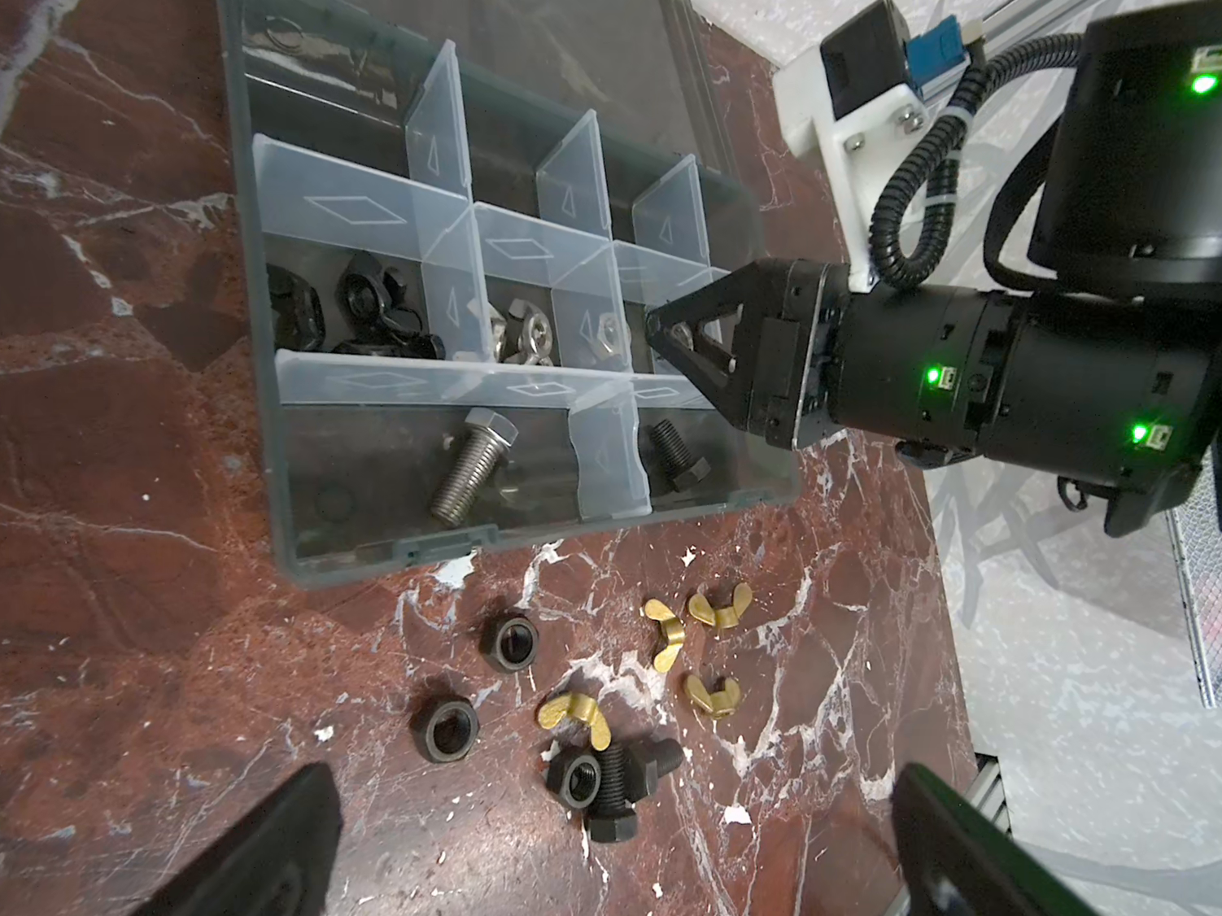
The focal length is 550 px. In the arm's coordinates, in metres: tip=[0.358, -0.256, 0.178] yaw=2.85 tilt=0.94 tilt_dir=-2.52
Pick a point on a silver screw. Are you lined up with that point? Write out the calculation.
Silver screw: at (472, 473)
Going straight down, the gripper lands at: (344, 702)
Gap right in the image ≈ 0.038 m
Gap up in the image ≈ 0.090 m
Image right, in the arm's axes = (cos(yaw), sin(yaw)) = (cos(2.85), sin(2.85)) = (-0.958, 0.287)
Image up, in the arm's axes = (-sin(yaw), cos(yaw)) = (-0.287, -0.958)
Move = gap right × image right + gap up × image up = 0.038 × (-0.958, 0.287) + 0.090 × (-0.287, -0.958) = (-0.062, -0.075) m
Target = tip + move = (0.358, -0.256) + (-0.062, -0.075) = (0.296, -0.331) m
Length of the move = √((-0.062)² + (-0.075)²) = 0.097 m
Lined up (within 0.02 m)? 0.097 ≥ 0.02, so no
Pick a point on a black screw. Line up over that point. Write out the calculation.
Black screw: at (675, 456)
Going straight down, the gripper lands at: (344, 702)
Gap right in the image ≈ 0.170 m
Gap up in the image ≈ 0.121 m
Image right, in the arm's axes = (cos(yaw), sin(yaw)) = (cos(2.85), sin(2.85)) = (-0.958, 0.287)
Image up, in the arm's axes = (-sin(yaw), cos(yaw)) = (-0.287, -0.958)
Move = gap right × image right + gap up × image up = 0.170 × (-0.958, 0.287) + 0.121 × (-0.287, -0.958) = (-0.198, -0.067) m
Target = tip + move = (0.358, -0.256) + (-0.198, -0.067) = (0.160, -0.323) m
Length of the move = √((-0.198)² + (-0.067)²) = 0.209 m
Lined up before moving (within 0.02 m)? 0.209 ≥ 0.02, so no
